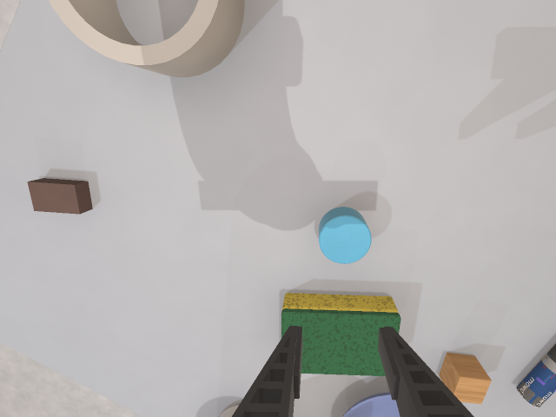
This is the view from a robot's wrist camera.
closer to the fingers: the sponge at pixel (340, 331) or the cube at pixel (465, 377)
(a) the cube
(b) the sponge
b
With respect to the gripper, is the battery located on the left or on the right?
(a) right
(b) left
a
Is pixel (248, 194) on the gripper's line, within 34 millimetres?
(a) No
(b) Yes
a
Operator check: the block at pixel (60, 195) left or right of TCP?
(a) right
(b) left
b
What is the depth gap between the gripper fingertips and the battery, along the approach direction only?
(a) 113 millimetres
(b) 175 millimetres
a
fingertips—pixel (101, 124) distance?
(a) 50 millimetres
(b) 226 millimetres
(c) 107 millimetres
b
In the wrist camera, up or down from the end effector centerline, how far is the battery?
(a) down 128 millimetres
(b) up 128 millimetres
a
